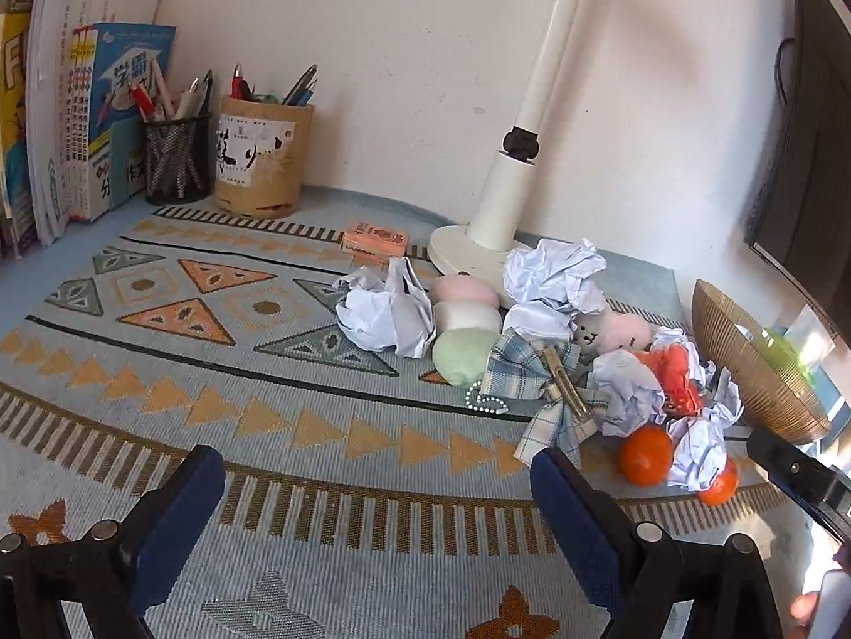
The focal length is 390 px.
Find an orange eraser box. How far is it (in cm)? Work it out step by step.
Pixel: (375, 238)
Edge pixels: (343, 233), (406, 244)
Apparent span = sqrt((406 - 343)^2 + (244 - 233)^2) = 64 px
True span: about 5.7 cm
Distance from the camera = focal length * true span / apparent span = 390 * 5.7 / 64 = 34.7 cm
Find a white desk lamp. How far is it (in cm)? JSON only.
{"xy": [510, 191], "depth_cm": 34.7}
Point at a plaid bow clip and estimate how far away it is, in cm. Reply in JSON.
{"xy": [542, 380], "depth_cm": 20.1}
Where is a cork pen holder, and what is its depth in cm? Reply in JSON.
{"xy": [263, 157], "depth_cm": 32.8}
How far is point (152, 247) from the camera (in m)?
0.293
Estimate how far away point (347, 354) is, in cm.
23.7
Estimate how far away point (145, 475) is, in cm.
14.3
